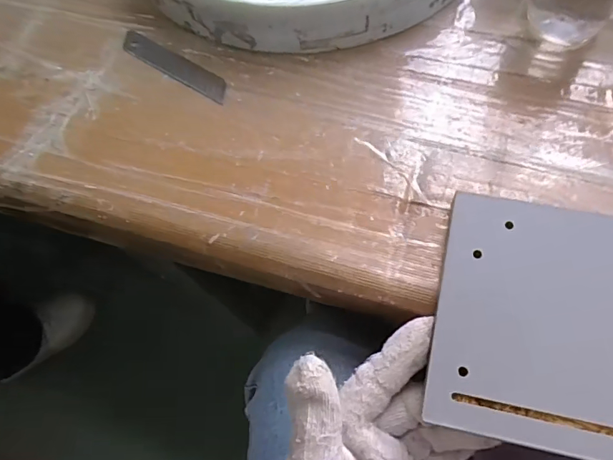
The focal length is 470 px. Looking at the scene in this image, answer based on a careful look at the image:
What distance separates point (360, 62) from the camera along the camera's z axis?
1.077 feet

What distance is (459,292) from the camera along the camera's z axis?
24.5cm

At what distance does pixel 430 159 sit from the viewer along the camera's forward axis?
11.46 inches

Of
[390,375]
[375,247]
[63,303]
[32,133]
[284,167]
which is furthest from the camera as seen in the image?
[63,303]

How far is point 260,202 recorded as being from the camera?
293 mm

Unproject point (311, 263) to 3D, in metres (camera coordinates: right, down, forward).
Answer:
(0.004, 0.020, 0.275)

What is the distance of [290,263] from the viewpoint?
0.907 feet

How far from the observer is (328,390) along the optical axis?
21.6 centimetres

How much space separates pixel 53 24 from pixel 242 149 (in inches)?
7.74

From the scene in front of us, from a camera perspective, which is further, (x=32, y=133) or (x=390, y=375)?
(x=32, y=133)

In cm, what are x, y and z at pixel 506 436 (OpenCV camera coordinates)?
(9.7, 10.0, 21.8)

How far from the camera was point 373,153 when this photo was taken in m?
0.30

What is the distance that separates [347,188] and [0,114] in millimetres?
250

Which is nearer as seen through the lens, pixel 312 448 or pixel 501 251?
pixel 312 448

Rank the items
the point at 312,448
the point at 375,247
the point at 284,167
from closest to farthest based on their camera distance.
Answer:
1. the point at 312,448
2. the point at 375,247
3. the point at 284,167

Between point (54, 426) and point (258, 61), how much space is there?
3.067ft

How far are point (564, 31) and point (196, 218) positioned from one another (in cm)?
28.6

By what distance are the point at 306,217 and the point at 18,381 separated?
3.083 ft

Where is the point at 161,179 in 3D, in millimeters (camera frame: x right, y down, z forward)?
(-92, -32, 307)

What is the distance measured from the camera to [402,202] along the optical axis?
0.927 ft

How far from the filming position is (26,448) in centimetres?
91.7

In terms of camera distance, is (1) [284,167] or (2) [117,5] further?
(2) [117,5]

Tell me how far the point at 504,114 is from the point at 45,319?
0.99m
